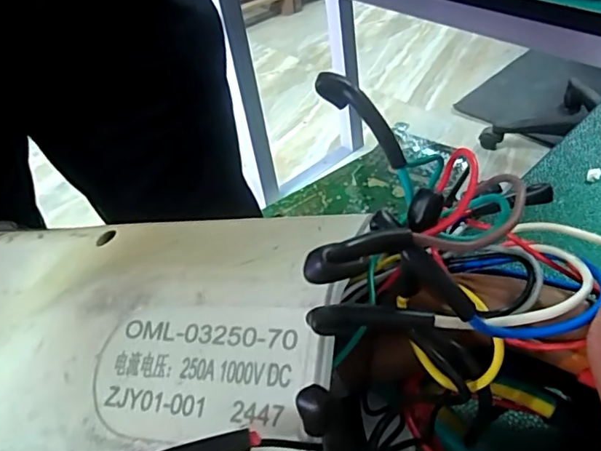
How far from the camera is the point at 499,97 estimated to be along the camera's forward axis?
1.675m

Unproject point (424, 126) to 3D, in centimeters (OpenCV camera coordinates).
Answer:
(41.8, -33.2, 168.9)

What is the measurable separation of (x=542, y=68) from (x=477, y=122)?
0.373m

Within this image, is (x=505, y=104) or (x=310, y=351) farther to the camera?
(x=505, y=104)

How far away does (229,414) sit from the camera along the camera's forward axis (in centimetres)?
10.2

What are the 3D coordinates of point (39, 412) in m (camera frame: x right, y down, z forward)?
(-0.051, 0.037, 0.122)

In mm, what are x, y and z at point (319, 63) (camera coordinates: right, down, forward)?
(87, -676, 2129)

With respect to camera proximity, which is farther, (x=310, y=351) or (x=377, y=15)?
(x=377, y=15)

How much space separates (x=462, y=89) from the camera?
181.8cm

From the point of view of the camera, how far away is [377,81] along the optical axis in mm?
1969

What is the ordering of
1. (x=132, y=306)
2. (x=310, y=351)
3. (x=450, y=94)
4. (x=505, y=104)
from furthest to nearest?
(x=450, y=94) → (x=505, y=104) → (x=132, y=306) → (x=310, y=351)

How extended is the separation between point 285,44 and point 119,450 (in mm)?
2717

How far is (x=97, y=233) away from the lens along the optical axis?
15.8 centimetres

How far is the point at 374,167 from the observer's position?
111.9 cm

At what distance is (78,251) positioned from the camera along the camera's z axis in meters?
0.157

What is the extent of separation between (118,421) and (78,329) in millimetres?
24

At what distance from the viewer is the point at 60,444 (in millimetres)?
117

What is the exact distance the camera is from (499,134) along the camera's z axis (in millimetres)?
1499

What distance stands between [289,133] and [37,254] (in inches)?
64.80

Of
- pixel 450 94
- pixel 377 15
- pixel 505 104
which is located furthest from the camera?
pixel 377 15

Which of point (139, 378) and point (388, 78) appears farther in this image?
point (388, 78)

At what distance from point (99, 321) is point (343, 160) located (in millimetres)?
1167
